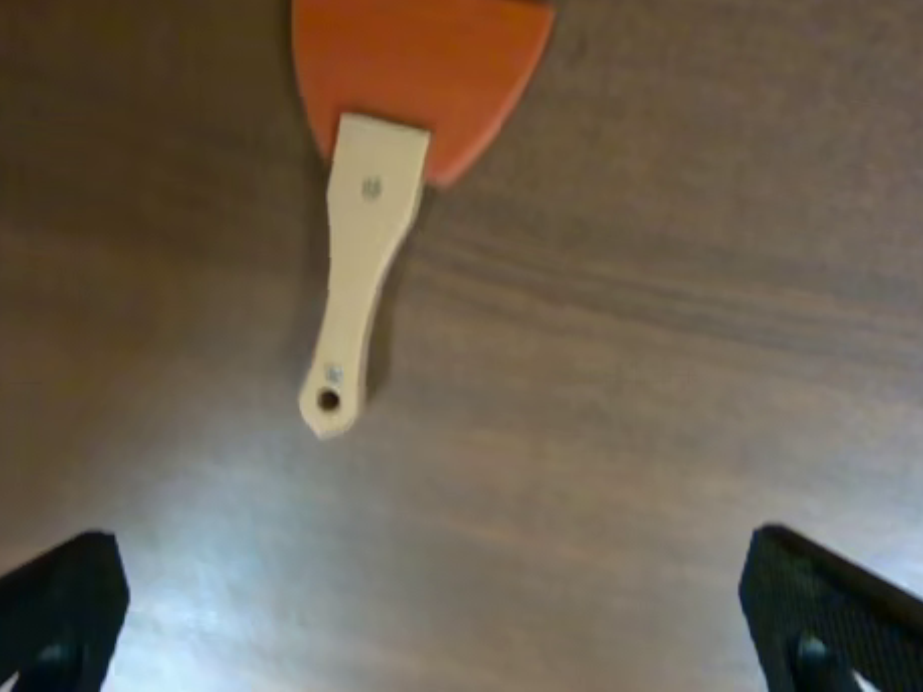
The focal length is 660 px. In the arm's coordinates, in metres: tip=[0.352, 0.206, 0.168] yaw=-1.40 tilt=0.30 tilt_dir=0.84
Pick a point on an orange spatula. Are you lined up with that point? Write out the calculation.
Orange spatula: at (417, 47)
Where the gripper would land: (518, 321)
Error right in the picture ≈ -0.040 m
Error up in the picture ≈ 0.103 m
Picture right, in the arm's axes = (cos(yaw), sin(yaw)) = (cos(-1.40), sin(-1.40)) = (0.170, -0.985)
Picture up, in the arm's axes = (-sin(yaw), cos(yaw)) = (0.985, 0.170)
Move = error right × picture right + error up × picture up = -0.040 × (0.170, -0.985) + 0.103 × (0.985, 0.170) = (0.095, 0.057) m
Target = tip + move = (0.352, 0.206) + (0.095, 0.057) = (0.447, 0.263) m
Distance to move = √(0.095² + 0.057²) = 0.111 m
Lined up (within 0.02 m)? 0.111 ≥ 0.02, so no
